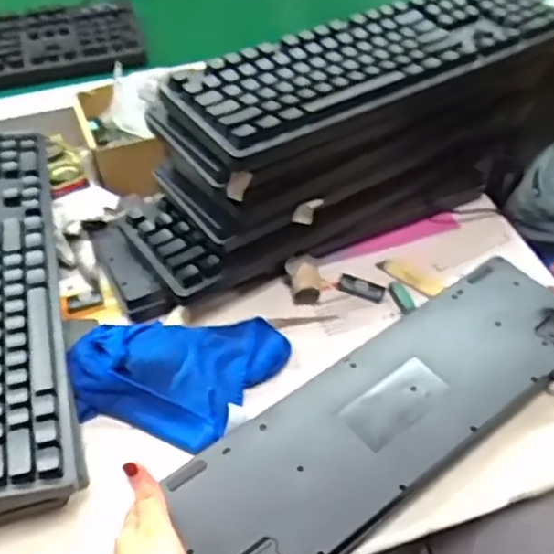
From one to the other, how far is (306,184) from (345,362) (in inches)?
6.73

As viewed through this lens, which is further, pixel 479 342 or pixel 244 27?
pixel 244 27

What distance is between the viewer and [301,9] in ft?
4.79

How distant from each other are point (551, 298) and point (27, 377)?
1.614ft

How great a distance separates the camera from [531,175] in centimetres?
110.0

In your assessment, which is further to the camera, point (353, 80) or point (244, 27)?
point (244, 27)

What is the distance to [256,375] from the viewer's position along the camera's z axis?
2.094ft

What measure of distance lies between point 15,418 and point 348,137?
0.37 meters

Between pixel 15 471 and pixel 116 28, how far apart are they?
64.1cm

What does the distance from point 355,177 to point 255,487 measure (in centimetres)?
32.2

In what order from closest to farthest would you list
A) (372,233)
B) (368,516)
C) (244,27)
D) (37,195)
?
(368,516), (37,195), (372,233), (244,27)

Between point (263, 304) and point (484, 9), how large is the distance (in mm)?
391

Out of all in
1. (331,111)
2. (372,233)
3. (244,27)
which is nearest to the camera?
(331,111)

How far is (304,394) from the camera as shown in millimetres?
594

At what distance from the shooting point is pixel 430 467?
1.810ft

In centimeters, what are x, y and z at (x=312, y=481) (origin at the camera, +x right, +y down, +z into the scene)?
(2.8, 16.5, 54.4)

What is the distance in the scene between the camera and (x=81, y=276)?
73.6 cm

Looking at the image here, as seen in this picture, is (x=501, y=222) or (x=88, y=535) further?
(x=501, y=222)

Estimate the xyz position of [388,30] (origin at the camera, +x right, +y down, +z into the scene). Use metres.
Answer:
(0.110, -0.244, 0.684)

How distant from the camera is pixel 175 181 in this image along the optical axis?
685 mm

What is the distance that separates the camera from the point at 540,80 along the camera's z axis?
2.828ft

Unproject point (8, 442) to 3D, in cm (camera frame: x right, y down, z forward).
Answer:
(-19.9, 12.3, 50.6)

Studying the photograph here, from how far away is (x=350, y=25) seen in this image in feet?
2.25
